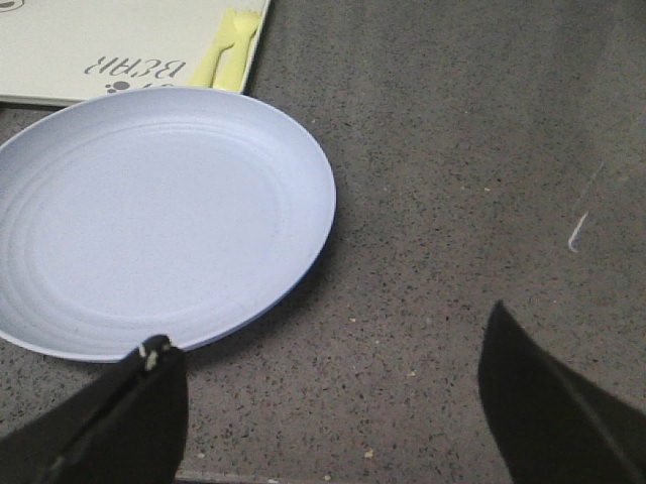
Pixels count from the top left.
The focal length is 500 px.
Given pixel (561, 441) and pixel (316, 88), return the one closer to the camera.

pixel (561, 441)

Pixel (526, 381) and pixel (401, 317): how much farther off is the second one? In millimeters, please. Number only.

194

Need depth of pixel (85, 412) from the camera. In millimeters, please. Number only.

80

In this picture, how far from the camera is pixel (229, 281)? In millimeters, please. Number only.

295

